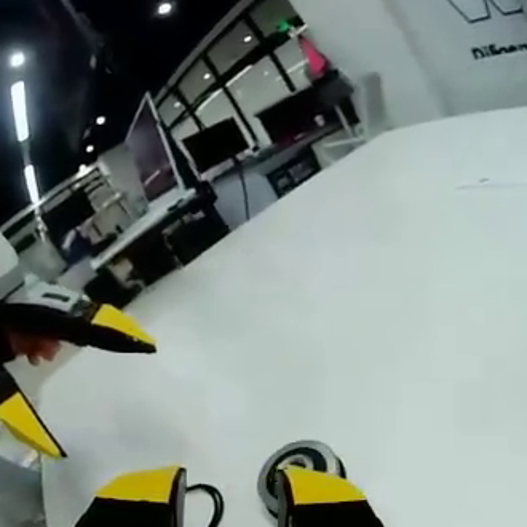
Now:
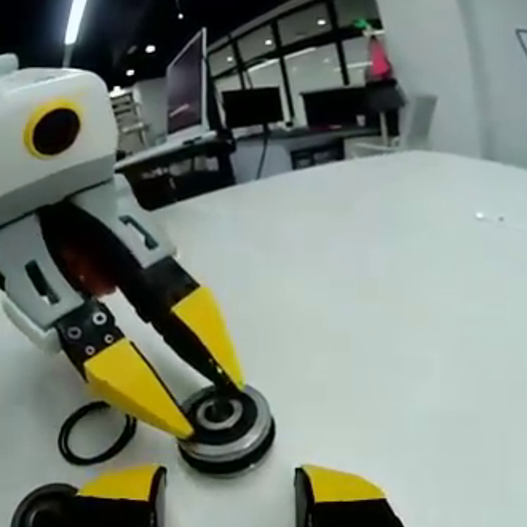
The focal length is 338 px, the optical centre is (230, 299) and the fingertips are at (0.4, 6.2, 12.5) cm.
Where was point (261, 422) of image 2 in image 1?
[331, 467]
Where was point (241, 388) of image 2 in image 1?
[306, 445]
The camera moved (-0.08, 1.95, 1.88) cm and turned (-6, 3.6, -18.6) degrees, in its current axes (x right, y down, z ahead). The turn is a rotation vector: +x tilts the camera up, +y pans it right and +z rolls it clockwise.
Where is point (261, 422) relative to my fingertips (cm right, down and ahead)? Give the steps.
In image 1: (331, 467)
Lens distortion: too large to triangulate
Depth ≈ 13.1 cm
Right of the camera ≈ 1.2 cm
Down from the camera ≈ 5.0 cm
From the fingertips = (right, down, depth) − fingertips = (1.2, 5.0, 13.1) − (0.4, 6.2, 12.5) = (0.8, -1.2, 0.6) cm
Between the fingers? maybe
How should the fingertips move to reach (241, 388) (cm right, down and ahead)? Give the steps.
In image 1: (306, 445)
Lens distortion: too large to triangulate
Depth ≈ 14.3 cm
Right of the camera = (x − centre x) × depth ÷ focal length = (241 − 230) × 14.3 ÷ 338 = 0.5 cm
Down from the camera = (y − centre y) × depth ÷ focal length = (388 − 299) × 14.3 ÷ 338 = 3.8 cm
From the fingertips = (right, down, depth) − fingertips = (0.5, 3.8, 14.3) − (0.4, 6.2, 12.5) = (0.1, -2.4, 1.8) cm
Between the fingers? no
